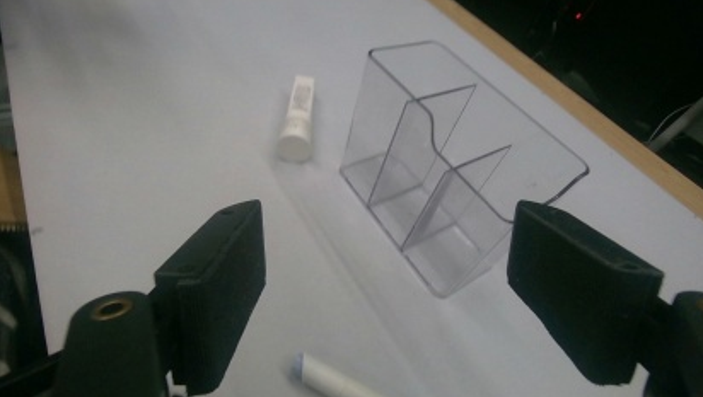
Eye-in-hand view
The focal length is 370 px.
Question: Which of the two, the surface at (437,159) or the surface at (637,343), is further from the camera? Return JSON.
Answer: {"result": "surface at (437,159)"}

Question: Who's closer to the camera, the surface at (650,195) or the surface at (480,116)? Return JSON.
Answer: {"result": "surface at (480,116)"}

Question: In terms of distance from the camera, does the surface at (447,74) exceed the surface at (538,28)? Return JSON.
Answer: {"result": false}

